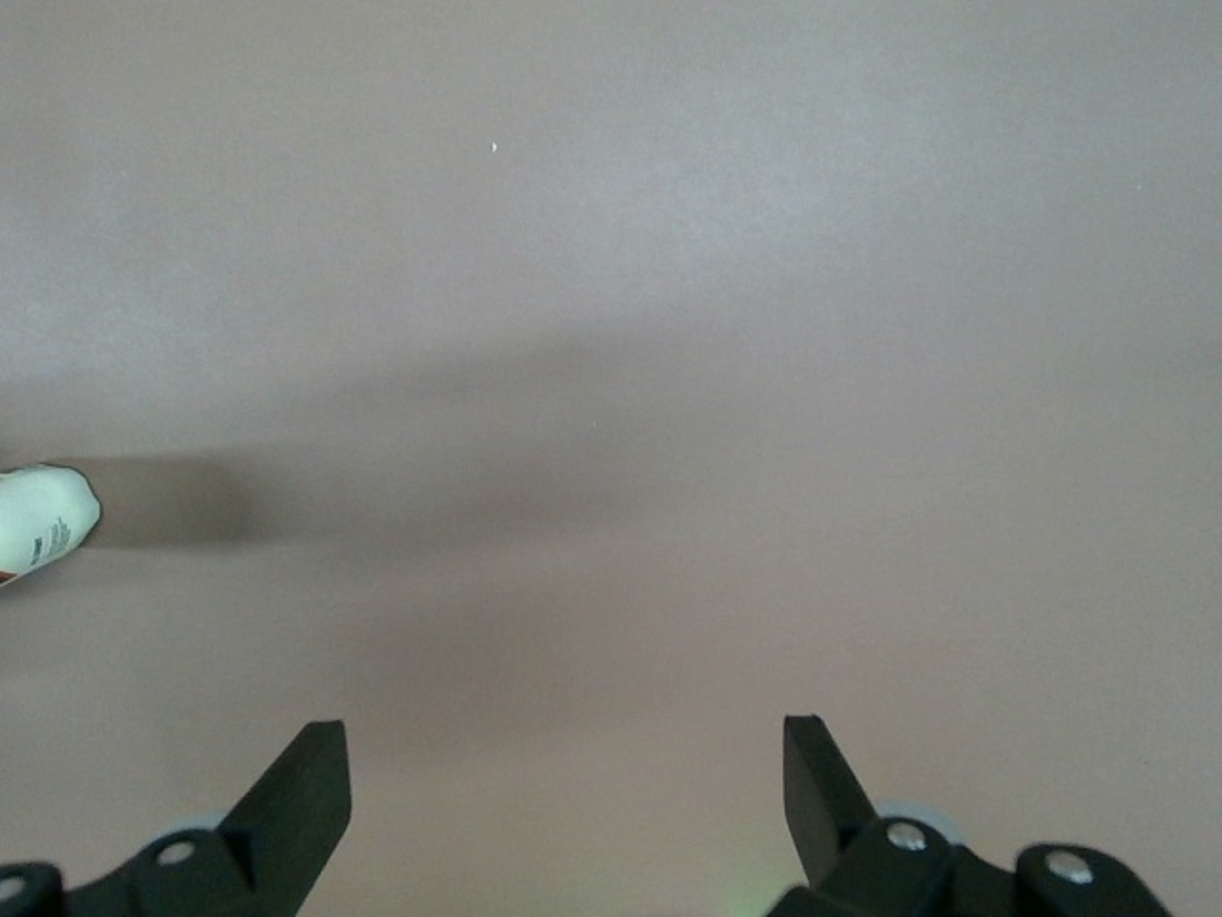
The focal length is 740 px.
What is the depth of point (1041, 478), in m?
0.571
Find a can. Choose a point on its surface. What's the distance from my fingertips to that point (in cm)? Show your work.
Where the fingertips would meet: pixel (566, 730), depth ≈ 16.4 cm
Can: pixel (42, 520), depth ≈ 51.2 cm
Forward = object depth − fingertip depth = 51.2 − 16.4 = 34.8 cm
Right of the fingertips ≈ -39.0 cm
Down from the fingertips ≈ -1.8 cm
Distance = √(forward² + right² + down²) = √(34.8² + (-39.0)² + (-1.8)²) = 52.3 cm
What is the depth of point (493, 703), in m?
0.621
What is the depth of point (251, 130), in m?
0.508
